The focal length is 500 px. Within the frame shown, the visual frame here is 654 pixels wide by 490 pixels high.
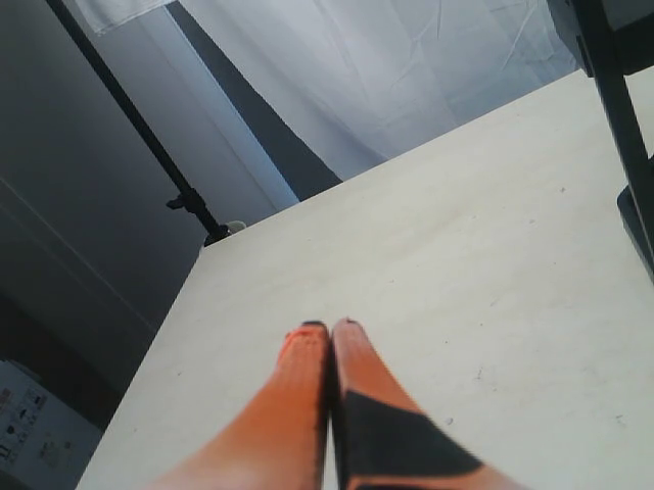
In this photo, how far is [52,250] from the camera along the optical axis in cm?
121.5

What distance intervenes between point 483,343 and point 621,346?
0.088 metres

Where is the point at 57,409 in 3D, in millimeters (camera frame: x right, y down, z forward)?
(-610, 428, 1159)

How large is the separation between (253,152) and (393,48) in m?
0.431

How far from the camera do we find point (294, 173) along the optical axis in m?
1.152

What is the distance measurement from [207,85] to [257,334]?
2.246 ft

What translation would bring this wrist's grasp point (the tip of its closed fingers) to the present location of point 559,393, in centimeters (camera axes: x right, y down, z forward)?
(14.0, 7.1, 18.7)

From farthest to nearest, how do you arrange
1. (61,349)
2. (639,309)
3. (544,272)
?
(61,349), (544,272), (639,309)

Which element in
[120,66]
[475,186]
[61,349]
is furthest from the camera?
[61,349]

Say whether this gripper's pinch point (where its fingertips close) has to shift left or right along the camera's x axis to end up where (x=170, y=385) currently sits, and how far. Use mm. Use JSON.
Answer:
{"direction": "left", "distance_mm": 167}

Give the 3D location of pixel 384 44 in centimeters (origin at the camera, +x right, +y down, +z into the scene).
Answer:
(9.8, -29.3, 83.0)

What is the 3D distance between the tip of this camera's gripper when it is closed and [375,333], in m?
0.330

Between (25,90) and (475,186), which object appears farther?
(25,90)

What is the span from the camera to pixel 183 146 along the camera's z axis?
3.763 ft

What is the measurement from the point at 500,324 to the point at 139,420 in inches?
14.76

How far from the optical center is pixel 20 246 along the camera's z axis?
117.5 centimetres

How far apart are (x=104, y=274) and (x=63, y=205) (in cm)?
20.2

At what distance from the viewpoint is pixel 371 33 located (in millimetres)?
823

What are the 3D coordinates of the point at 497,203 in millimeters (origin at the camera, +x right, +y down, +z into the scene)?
(169, -18, 495)

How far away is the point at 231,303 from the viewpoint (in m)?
0.616

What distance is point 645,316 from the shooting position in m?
0.314

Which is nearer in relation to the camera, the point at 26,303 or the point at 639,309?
the point at 639,309

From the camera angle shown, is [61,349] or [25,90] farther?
[61,349]

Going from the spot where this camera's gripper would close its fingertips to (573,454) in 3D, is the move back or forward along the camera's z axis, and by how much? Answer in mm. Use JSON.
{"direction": "forward", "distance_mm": 156}

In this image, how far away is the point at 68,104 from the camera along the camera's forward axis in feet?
3.725

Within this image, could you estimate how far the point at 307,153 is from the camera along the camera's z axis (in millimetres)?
1122
